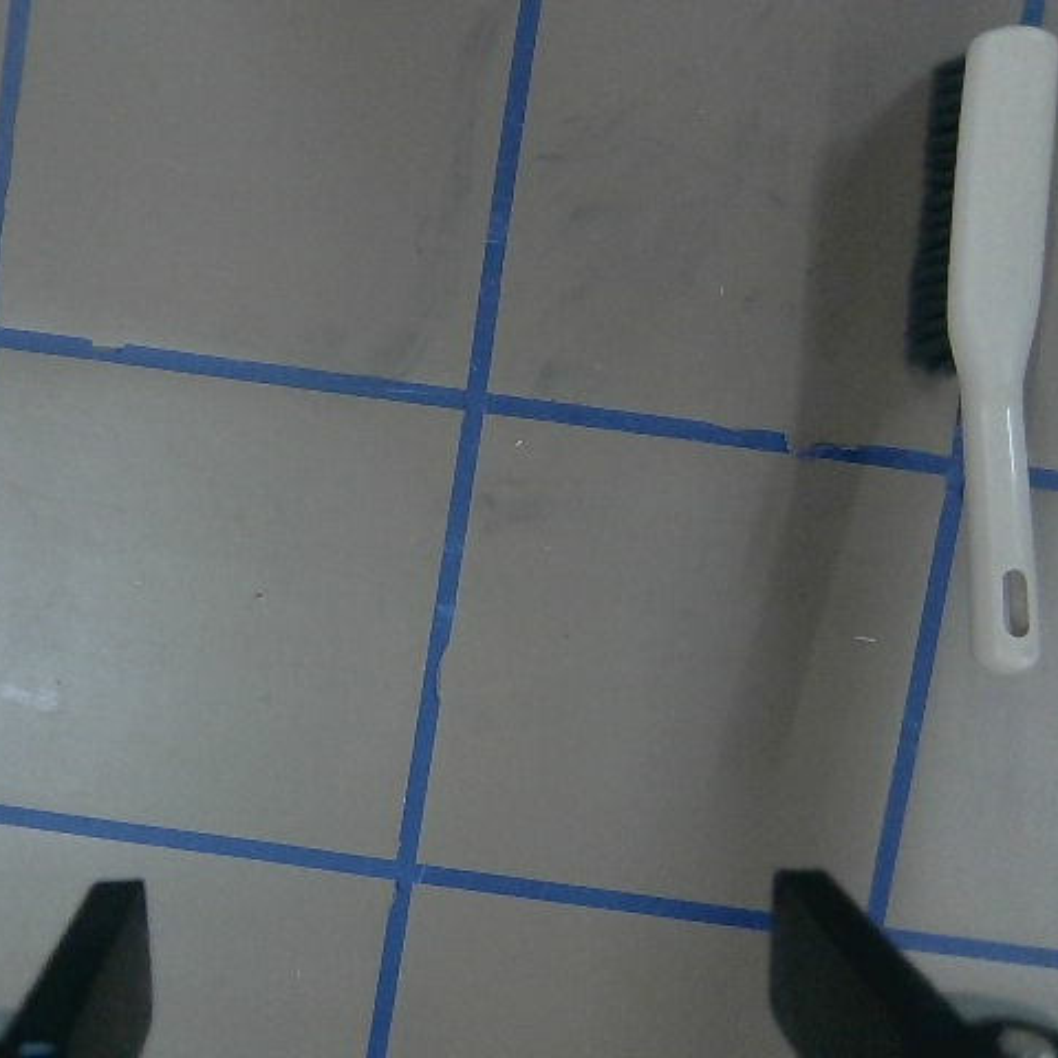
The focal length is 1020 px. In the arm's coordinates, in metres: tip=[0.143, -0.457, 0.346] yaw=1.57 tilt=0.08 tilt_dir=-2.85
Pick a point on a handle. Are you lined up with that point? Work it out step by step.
Handle: at (995, 428)
Where the gripper would land: (424, 636)
Error right in the image ≈ 0.249 m
Error up in the image ≈ 0.094 m
Image right, in the arm's axes = (cos(yaw), sin(yaw)) = (cos(1.57), sin(1.57)) = (0.001, 1.000)
Image up, in the arm's axes = (-sin(yaw), cos(yaw)) = (-1.000, 0.001)
Move = error right · image right + error up · image up = 0.249 · (0.001, 1.000) + 0.094 · (-1.000, 0.001) = (-0.094, 0.249) m
Goal = tip + move = (0.143, -0.457) + (-0.094, 0.249) = (0.049, -0.208) m
Distance to move = √((-0.094)² + 0.249²) = 0.266 m
Lined up (within 0.02 m)? 0.266 ≥ 0.02, so no
